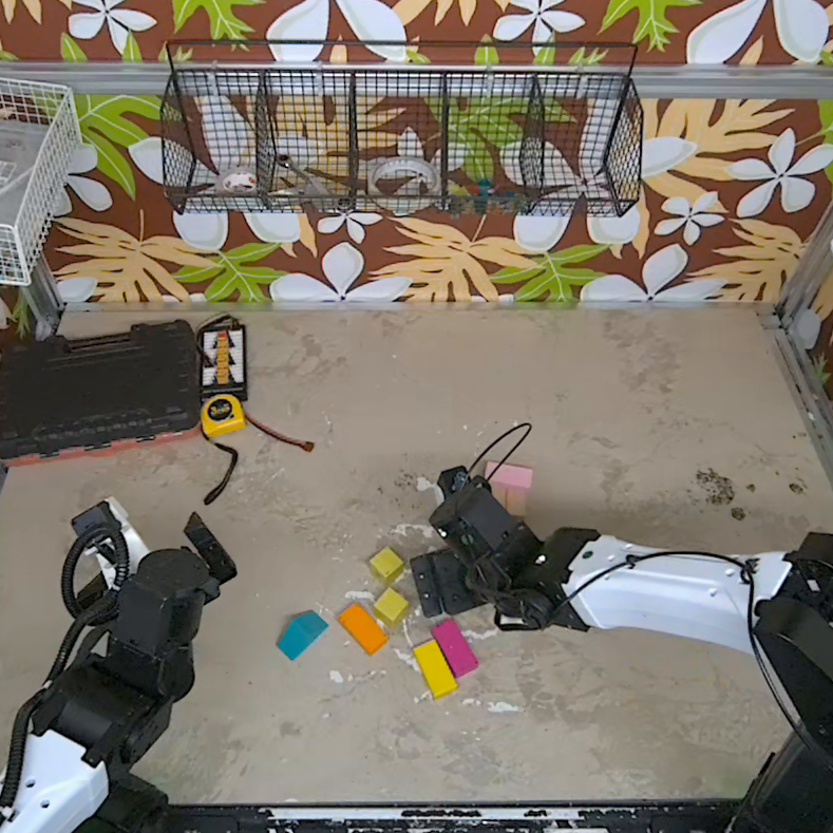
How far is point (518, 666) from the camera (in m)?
0.88
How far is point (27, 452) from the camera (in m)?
1.02
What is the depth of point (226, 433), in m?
1.07
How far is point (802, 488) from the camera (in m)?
1.02
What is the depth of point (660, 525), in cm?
98.8
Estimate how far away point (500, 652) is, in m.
0.89
